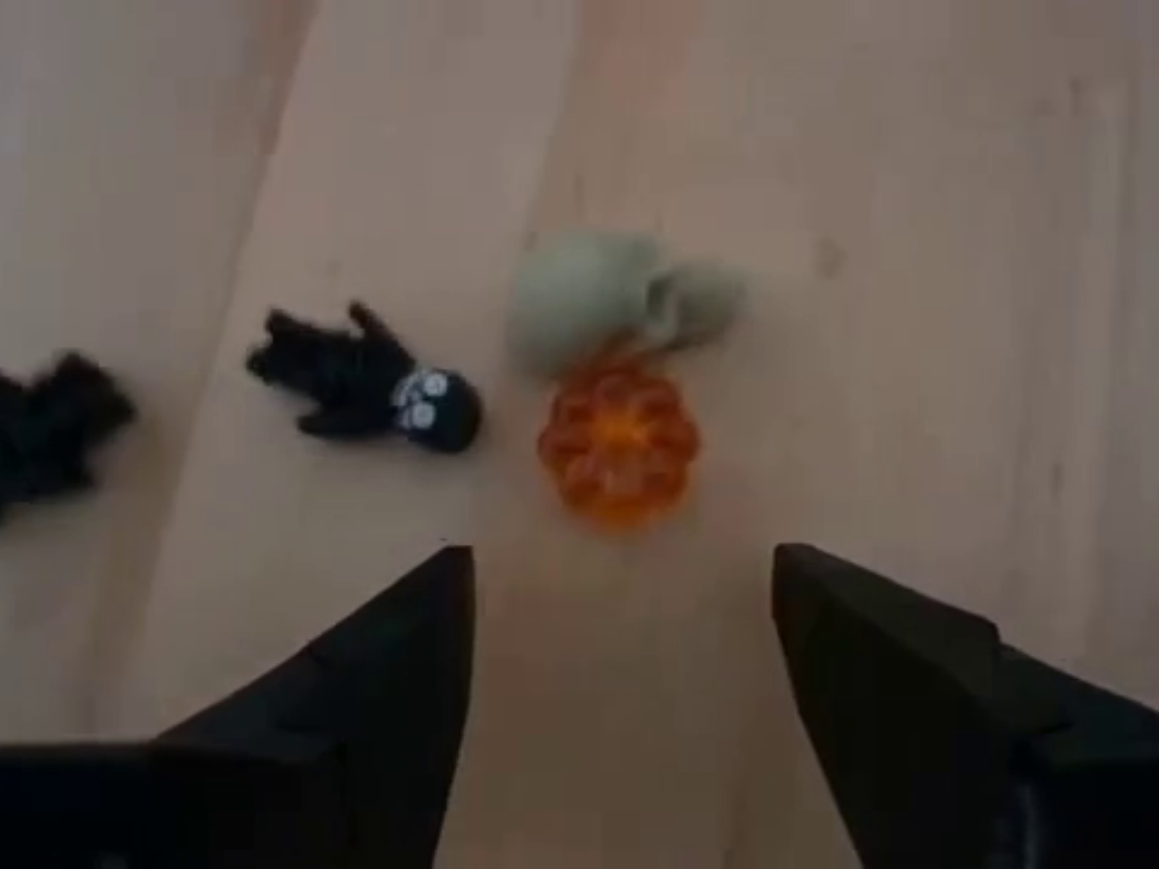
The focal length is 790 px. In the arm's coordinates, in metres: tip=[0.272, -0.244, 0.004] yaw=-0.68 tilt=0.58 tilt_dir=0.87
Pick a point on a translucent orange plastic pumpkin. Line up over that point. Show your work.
Translucent orange plastic pumpkin: pixel (619, 445)
Spot straight below the gripper: (631, 584)
Error right in the image ≈ -0.003 m
Error up in the image ≈ 0.020 m
Image right, in the arm's axes = (cos(yaw), sin(yaw)) = (cos(-0.68), sin(-0.68)) = (0.778, -0.629)
Image up, in the arm's axes = (-sin(yaw), cos(yaw)) = (0.629, 0.778)
Move = error right × image right + error up × image up = -0.003 × (0.778, -0.629) + 0.020 × (0.629, 0.778) = (0.010, 0.017) m
New position = tip + move = (0.272, -0.244) + (0.010, 0.017) = (0.282, -0.227) m
Length of the move = √(0.010² + 0.017²) = 0.01972 m
Lined up already (within 0.02 m)? 0.01972 < 0.02, so yes
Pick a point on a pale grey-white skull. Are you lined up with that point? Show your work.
Pale grey-white skull: pixel (612, 295)
Spot straight below the gripper: (631, 584)
Error right in the image ≈ -0.004 m
Error up in the image ≈ 0.040 m
Image right, in the arm's axes = (cos(yaw), sin(yaw)) = (cos(-0.68), sin(-0.68)) = (0.778, -0.629)
Image up, in the arm's axes = (-sin(yaw), cos(yaw)) = (0.629, 0.778)
Move = error right × image right + error up × image up = -0.004 × (0.778, -0.629) + 0.040 × (0.629, 0.778) = (0.022, 0.034) m
New position = tip + move = (0.272, -0.244) + (0.022, 0.034) = (0.294, -0.210) m
Length of the move = √(0.022² + 0.034²) = 0.040 m
Lined up (within 0.02 m)? 0.040 ≥ 0.02, so no
